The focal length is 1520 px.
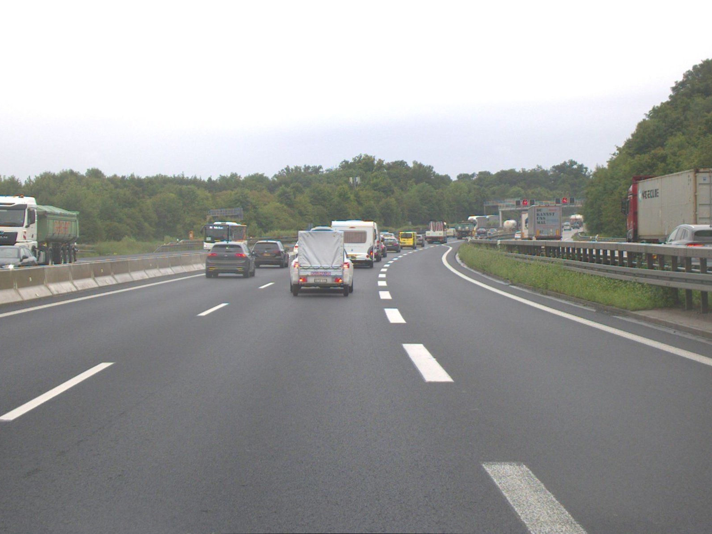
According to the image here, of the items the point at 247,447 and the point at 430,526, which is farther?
the point at 247,447

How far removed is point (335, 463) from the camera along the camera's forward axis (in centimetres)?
1048

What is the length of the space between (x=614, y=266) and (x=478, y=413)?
26.6 m

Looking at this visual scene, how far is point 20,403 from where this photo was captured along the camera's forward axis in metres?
14.3

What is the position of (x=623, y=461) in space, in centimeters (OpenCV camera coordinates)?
(186, 135, 1065)

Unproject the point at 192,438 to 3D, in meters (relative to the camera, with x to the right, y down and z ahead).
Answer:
(-1.27, 1.32, 11.79)

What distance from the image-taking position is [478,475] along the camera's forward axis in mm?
10060

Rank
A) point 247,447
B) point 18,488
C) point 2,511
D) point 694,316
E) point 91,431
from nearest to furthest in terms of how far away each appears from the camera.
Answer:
point 2,511
point 18,488
point 247,447
point 91,431
point 694,316

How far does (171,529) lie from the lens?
316 inches

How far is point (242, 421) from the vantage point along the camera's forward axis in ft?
41.8

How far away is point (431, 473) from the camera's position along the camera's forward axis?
10045 millimetres

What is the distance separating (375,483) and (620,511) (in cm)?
168

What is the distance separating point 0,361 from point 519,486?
1097 centimetres

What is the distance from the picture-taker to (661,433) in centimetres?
1228

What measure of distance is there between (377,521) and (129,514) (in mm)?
1389

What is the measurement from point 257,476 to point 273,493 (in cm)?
57

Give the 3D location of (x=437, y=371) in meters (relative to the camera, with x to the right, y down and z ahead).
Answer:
(0.95, 1.21, 17.81)

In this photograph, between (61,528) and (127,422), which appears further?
(127,422)

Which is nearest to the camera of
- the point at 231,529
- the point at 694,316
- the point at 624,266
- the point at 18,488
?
the point at 231,529

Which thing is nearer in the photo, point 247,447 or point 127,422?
point 247,447

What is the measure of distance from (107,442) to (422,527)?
4.06 meters

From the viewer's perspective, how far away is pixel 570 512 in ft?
28.1

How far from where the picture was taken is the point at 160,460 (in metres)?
10.6
